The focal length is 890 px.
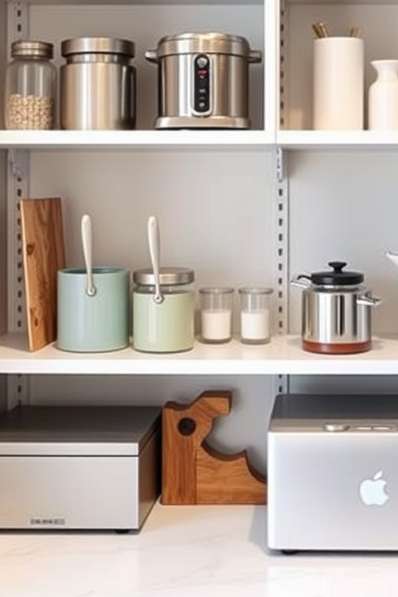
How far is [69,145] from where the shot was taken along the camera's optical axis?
5.40 feet

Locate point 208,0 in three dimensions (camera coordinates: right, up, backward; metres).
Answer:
(0.02, 0.62, -1.78)

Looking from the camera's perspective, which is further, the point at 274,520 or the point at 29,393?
the point at 29,393

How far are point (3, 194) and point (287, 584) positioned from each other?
3.18 ft

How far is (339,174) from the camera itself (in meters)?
1.85

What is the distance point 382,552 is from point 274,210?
0.71 meters

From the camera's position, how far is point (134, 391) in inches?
77.4

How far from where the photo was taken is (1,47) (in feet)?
6.07

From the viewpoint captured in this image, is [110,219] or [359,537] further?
[110,219]

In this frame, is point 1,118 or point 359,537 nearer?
point 359,537

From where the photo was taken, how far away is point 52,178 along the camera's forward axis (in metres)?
1.92

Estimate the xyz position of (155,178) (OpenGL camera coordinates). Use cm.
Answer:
(-9, 26, -190)

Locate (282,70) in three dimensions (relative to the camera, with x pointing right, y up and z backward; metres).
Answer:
(0.18, 0.48, -1.82)

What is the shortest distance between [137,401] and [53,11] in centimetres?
86

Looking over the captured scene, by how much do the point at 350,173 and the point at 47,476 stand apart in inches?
33.4

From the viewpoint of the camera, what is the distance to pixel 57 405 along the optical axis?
1965mm

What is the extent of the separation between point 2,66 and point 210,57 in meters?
0.51

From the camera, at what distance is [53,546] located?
164 cm

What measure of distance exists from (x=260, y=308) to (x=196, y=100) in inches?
17.3

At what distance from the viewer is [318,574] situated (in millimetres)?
1504

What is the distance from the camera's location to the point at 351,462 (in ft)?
5.06
